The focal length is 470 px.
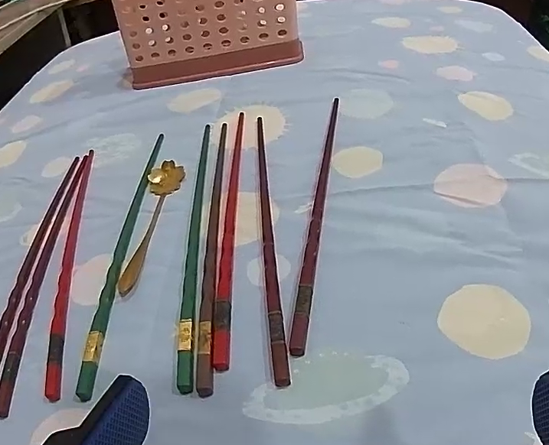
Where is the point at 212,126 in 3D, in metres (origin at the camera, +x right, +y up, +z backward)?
(-0.053, 0.080, -0.392)

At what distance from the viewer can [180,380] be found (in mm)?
212

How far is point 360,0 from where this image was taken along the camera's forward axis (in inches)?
24.62

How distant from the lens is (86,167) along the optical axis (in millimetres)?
376

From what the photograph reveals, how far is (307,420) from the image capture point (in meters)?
0.19

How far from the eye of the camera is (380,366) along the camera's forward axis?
20.8cm

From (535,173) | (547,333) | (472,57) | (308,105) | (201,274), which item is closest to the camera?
(547,333)

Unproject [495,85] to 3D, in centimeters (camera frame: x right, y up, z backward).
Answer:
(19.9, 13.0, -39.0)

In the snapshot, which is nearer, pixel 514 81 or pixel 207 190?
pixel 207 190

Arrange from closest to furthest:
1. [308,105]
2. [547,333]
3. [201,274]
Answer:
[547,333] < [201,274] < [308,105]

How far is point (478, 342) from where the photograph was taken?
207 millimetres

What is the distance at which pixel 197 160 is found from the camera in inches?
14.10

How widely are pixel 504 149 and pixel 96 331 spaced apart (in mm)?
297

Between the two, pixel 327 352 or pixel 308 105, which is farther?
pixel 308 105

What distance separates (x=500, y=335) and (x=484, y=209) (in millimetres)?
93

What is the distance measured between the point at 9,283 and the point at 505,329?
308mm

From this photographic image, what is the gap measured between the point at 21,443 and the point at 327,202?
230 mm

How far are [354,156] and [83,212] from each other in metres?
0.20

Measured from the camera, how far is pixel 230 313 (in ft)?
0.79

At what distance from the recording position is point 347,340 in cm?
22.1

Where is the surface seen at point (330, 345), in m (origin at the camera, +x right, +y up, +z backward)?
(0.026, -0.059, -0.221)

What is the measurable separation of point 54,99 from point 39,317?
34.2 cm

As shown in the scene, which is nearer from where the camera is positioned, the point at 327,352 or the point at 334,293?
the point at 327,352
